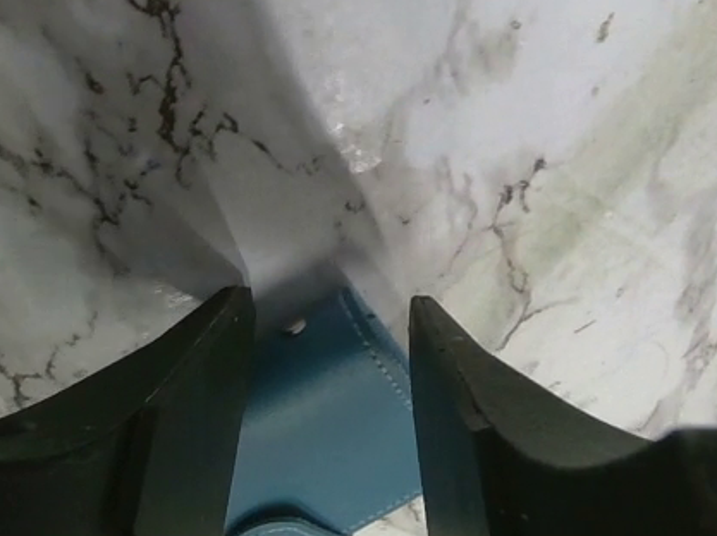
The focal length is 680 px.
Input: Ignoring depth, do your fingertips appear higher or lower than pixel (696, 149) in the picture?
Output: lower
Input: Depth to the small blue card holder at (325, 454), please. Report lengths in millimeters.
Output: 159
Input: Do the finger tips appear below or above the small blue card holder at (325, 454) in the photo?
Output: above
